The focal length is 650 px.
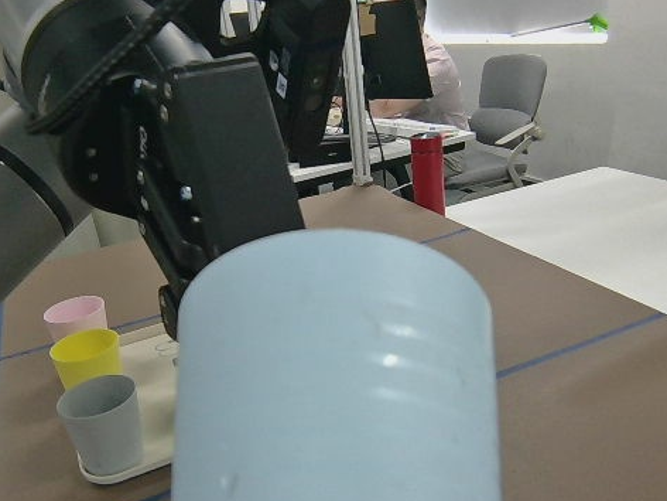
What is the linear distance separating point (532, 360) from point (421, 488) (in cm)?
67.6

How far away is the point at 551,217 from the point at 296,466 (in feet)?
4.74

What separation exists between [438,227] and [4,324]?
2.499 feet

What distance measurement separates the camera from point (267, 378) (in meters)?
0.14

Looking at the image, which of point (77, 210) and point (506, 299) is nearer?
point (77, 210)

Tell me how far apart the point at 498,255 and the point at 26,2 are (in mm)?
871

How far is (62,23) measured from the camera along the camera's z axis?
27.9 centimetres

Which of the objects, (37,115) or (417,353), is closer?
(417,353)

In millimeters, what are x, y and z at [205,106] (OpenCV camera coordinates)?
(-41, -45, 206)

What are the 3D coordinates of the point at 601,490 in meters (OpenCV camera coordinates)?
(0.228, 0.205, 0.568)

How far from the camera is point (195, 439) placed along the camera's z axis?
0.14 meters

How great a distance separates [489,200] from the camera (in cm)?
163.0

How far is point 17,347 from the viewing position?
93.6cm

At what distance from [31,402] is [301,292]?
765 mm

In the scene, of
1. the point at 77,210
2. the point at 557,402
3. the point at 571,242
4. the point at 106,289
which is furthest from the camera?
the point at 571,242

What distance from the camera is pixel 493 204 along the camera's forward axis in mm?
1607

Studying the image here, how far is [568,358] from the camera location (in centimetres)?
76.3

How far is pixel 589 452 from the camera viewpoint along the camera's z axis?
61.2cm

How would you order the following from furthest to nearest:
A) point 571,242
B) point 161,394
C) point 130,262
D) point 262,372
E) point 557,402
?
1. point 571,242
2. point 130,262
3. point 161,394
4. point 557,402
5. point 262,372

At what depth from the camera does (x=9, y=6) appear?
0.30 m

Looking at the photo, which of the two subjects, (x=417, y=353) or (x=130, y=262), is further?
(x=130, y=262)

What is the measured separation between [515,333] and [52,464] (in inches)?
22.07

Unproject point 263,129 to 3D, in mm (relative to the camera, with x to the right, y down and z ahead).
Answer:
(-23, -39, 212)
